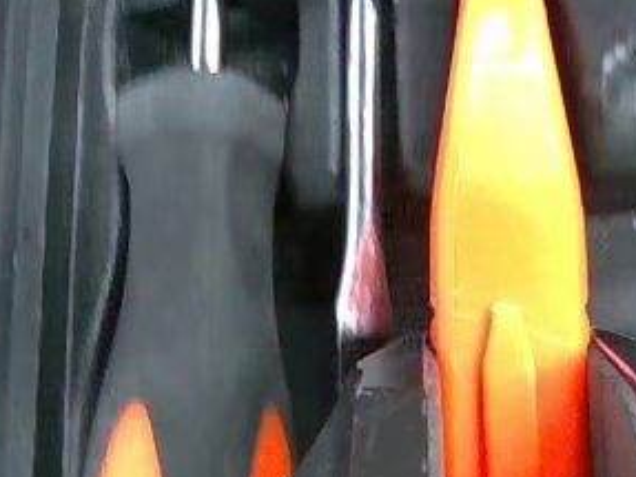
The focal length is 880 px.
* **range the surface at (368, 214) to the surface at (424, 61):** 2.1 centimeters
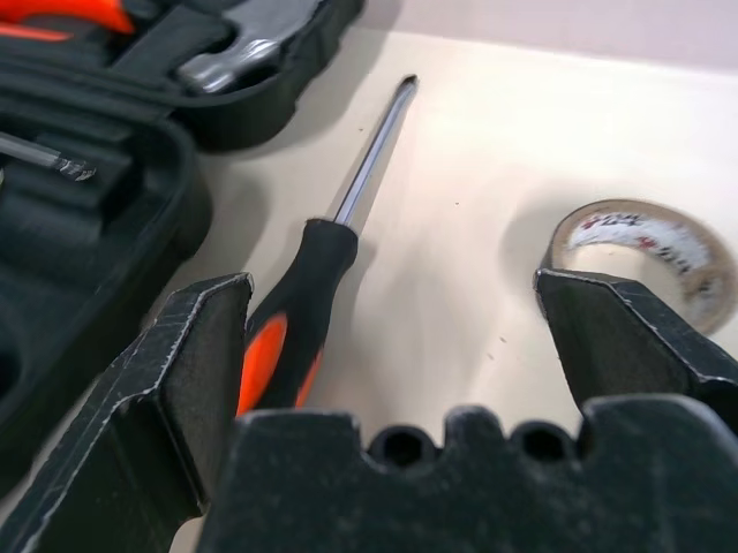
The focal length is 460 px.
* **range the surface at (174, 92) to the grey tape roll @ (647, 245):** 18.5 centimeters
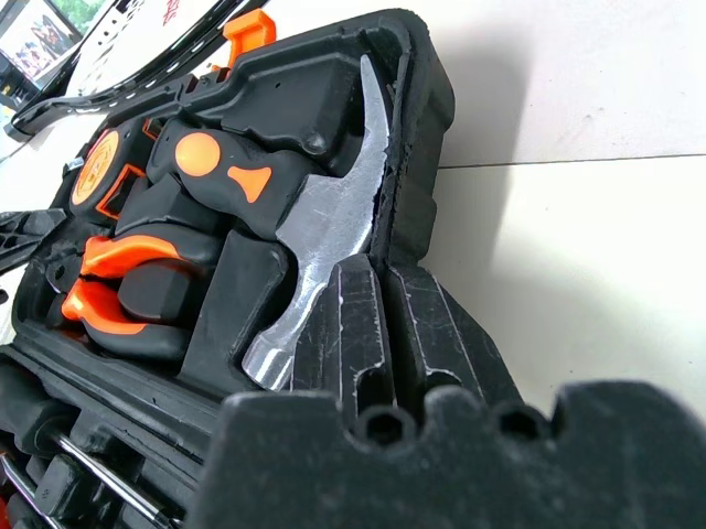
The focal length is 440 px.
* **range the surface at (409, 114) to the hammer @ (321, 225):** 3.7 centimeters
